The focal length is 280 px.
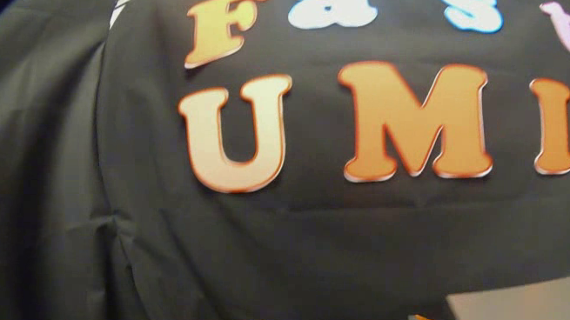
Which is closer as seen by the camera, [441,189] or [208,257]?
[441,189]

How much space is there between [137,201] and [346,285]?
0.674m

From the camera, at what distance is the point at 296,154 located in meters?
0.693

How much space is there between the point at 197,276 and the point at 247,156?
46.2 centimetres

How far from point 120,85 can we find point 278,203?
2.378 feet

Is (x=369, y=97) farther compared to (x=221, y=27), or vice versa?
(x=221, y=27)

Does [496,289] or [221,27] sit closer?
[496,289]

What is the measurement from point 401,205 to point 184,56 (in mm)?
812

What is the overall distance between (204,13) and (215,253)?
34.79 inches

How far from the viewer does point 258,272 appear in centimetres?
72.1

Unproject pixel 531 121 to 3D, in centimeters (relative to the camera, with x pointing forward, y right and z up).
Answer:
(52.7, 63.6, 16.0)

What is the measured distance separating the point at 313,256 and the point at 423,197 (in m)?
0.329

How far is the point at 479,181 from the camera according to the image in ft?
1.870

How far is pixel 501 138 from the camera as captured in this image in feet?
1.817

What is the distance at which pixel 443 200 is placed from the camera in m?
0.596

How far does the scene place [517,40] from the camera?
1.761 feet

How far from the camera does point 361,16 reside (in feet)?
2.170

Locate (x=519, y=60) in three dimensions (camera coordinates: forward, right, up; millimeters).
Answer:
(536, 628, 376)

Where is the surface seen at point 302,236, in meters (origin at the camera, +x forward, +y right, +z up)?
(0.689, 0.041, -0.224)

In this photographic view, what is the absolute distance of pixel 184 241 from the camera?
0.788 metres

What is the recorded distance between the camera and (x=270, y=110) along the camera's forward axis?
2.324 ft
